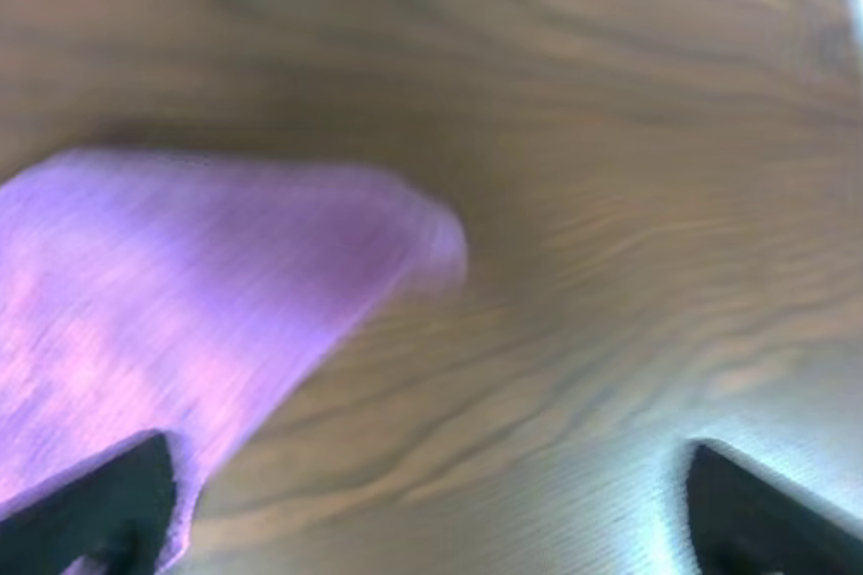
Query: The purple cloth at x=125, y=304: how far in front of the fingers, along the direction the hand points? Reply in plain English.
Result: The purple cloth at x=125, y=304: 135 mm.
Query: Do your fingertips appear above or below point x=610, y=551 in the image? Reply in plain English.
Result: In the image, the fingertips are above point x=610, y=551.
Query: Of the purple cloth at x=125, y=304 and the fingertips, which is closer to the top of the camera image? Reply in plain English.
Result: The purple cloth at x=125, y=304 is closer to the top edge than the fingertips.
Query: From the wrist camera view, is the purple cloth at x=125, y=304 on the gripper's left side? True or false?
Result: true
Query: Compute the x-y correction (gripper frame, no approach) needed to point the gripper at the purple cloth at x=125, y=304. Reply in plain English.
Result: It's 126 mm left and 37 mm down.
